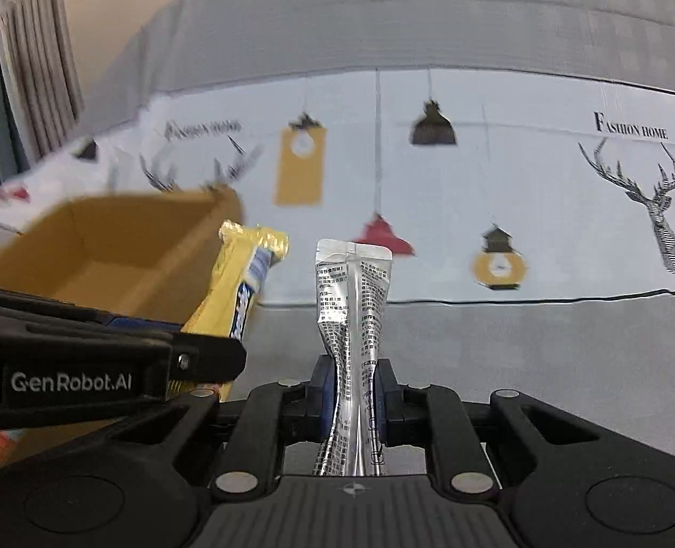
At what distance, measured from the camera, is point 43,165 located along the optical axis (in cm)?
51.0

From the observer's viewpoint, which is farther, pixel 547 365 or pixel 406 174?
pixel 406 174

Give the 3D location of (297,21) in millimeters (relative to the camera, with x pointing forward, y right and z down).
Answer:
(517, -64, -382)

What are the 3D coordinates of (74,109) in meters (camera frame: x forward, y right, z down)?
(0.890, -0.760, -0.468)

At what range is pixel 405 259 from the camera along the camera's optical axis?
17.11 inches

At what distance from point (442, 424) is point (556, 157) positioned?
0.469m

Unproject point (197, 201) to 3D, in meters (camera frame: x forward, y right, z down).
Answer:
(0.386, -0.143, -0.074)

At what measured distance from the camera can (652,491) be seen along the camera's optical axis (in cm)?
4.3

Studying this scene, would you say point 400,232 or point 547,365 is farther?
point 400,232

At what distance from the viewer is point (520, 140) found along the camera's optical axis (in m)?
0.443

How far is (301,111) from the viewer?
50.4cm

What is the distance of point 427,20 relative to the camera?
47.7cm

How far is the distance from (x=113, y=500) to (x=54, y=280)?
1.678 ft

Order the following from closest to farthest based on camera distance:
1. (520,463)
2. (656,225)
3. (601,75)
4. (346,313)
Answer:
(520,463)
(346,313)
(656,225)
(601,75)

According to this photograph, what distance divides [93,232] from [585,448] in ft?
1.808

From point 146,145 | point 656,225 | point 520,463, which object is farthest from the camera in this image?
point 146,145

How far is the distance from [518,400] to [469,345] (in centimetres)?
27.5

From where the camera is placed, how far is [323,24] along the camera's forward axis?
0.509 m

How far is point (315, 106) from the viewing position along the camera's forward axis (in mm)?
501

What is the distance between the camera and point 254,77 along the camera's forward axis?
52.4 cm

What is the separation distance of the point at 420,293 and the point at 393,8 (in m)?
0.416

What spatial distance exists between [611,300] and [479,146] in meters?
0.241

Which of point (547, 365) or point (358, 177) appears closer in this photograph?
point (547, 365)
